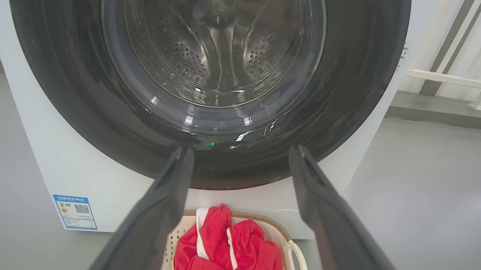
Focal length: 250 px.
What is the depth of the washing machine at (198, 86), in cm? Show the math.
Physical size ≈ 60.8 cm
Edge pixels: (10, 86), (397, 86)
Apparent size = 397 - 10 = 387 px
Depth = focal length · physical size / apparent size = 250 · 60.8 / 387 = 39.3 cm
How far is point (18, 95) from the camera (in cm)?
38.4
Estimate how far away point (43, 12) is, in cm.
29.4
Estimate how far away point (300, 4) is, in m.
0.339
